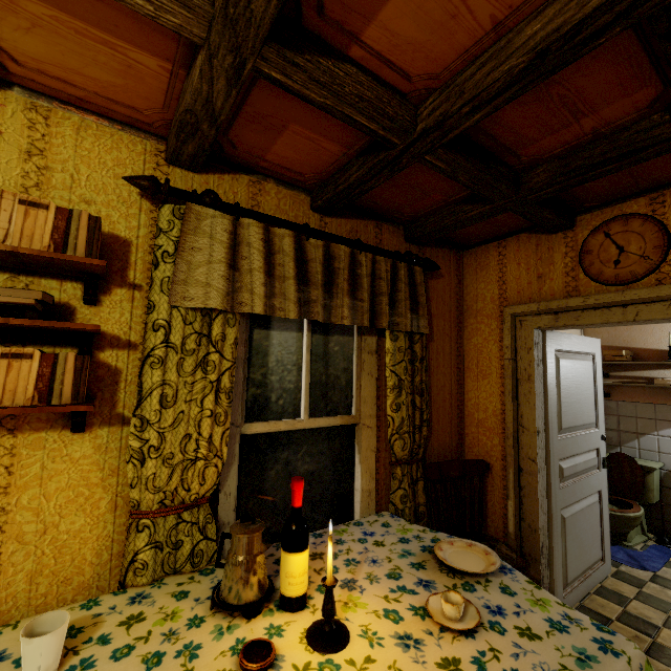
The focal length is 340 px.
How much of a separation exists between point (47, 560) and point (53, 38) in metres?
1.97

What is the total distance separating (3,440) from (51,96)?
1.44 metres

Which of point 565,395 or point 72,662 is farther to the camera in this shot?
point 565,395

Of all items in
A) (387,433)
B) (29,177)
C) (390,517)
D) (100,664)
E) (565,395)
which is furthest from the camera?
(565,395)

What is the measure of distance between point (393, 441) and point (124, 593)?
158 cm

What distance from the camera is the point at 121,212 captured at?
1.57m

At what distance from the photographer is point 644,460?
3.90 m

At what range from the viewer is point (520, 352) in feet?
8.50

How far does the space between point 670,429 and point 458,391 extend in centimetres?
289

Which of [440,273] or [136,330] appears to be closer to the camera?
[136,330]

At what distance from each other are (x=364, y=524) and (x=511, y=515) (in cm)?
129

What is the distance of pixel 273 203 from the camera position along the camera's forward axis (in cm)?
202

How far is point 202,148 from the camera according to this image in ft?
5.15

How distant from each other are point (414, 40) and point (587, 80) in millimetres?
716

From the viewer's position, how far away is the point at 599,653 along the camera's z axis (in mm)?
1111

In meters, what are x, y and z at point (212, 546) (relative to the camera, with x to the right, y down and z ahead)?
(-0.58, 0.99, 1.58)

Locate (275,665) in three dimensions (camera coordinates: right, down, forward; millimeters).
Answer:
(-187, 1020, 1038)

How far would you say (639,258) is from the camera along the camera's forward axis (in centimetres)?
205

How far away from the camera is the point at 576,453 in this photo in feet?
8.99

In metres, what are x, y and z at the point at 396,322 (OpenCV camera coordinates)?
(0.42, -0.09, 2.27)

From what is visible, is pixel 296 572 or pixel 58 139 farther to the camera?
pixel 58 139

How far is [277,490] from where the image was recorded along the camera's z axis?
1989 millimetres

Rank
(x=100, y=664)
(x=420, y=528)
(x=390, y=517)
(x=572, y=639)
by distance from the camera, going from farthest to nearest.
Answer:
1. (x=390, y=517)
2. (x=420, y=528)
3. (x=572, y=639)
4. (x=100, y=664)
